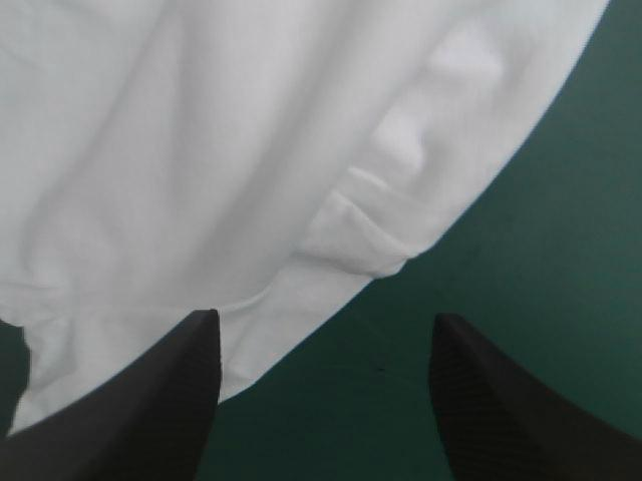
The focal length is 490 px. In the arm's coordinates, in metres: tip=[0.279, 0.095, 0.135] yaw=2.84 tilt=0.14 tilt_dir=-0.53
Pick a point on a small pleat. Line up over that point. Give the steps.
Small pleat: at (366, 235)
Where the gripper would land: (344, 264)
Error right in the image ≈ 0.007 m
Error up in the image ≈ 0.014 m
Image right, in the arm's axes = (cos(yaw), sin(yaw)) = (cos(2.84), sin(2.84)) = (-0.955, 0.297)
Image up, in the arm's axes = (-sin(yaw), cos(yaw)) = (-0.297, -0.955)
Move = error right · image right + error up · image up = 0.007 · (-0.955, 0.297) + 0.014 · (-0.297, -0.955) = (-0.011, -0.011) m
Target = tip + move = (0.279, 0.095) + (-0.011, -0.011) = (0.268, 0.084) m
Distance to move = √((-0.011)² + (-0.011)²) = 0.016 m
Lined up before moving (within 0.02 m)? 0.016 < 0.02, so yes
